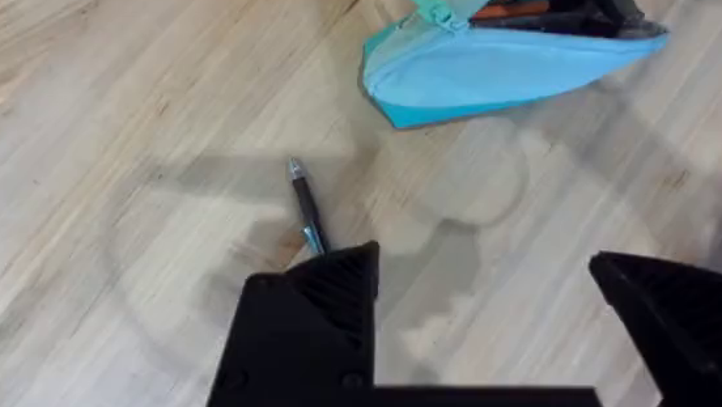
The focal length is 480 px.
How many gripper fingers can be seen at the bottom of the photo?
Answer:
Two
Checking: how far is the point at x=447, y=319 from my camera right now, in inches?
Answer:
It's roughly 15.8in from the lens.
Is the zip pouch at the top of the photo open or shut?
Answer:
Open
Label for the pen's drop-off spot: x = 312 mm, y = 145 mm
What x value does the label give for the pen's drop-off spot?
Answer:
The label gives an x value of 312 mm.
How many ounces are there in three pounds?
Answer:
48 ounces
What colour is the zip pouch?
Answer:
The pouch is light blue with teal parts.
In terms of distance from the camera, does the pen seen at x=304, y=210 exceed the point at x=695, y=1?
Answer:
no
